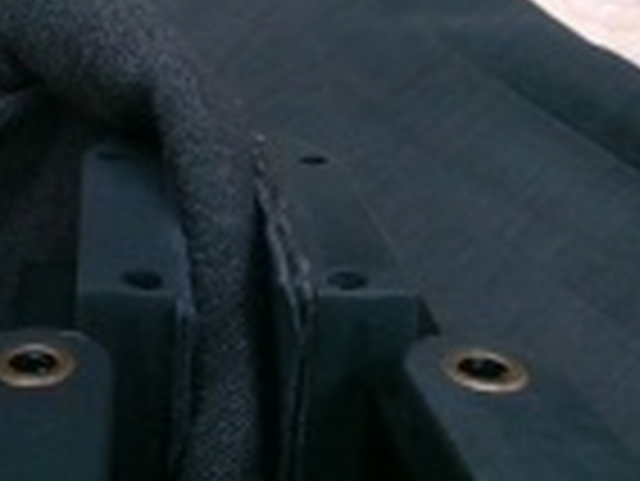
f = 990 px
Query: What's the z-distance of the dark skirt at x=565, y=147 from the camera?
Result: 32.8cm
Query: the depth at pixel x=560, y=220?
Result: 31.3cm
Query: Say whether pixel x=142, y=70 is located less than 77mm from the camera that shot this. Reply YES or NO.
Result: NO
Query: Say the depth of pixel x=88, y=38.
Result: 10.8cm
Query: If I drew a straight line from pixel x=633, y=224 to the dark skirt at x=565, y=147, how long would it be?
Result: 3.1cm
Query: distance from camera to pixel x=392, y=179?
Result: 30.5cm
